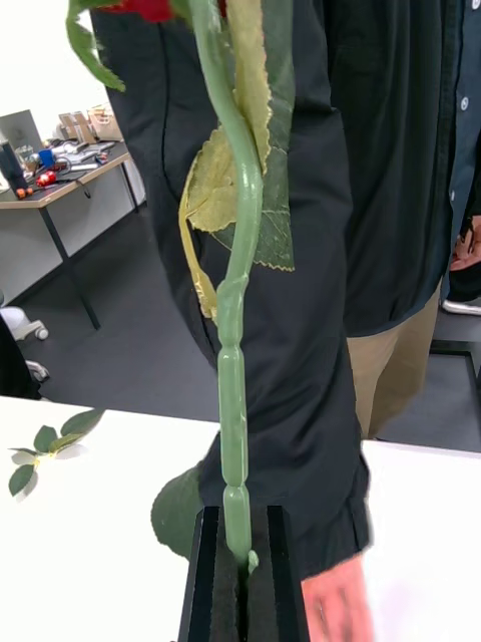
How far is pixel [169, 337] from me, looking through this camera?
Approx. 1.948 m.

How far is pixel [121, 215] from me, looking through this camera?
Approx. 3.305 m.

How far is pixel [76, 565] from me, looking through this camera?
Approx. 0.411 m.

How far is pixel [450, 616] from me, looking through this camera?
Approx. 0.324 m.

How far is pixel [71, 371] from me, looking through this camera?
Approx. 1.869 m.

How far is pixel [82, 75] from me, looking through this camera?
Approx. 2.833 m.

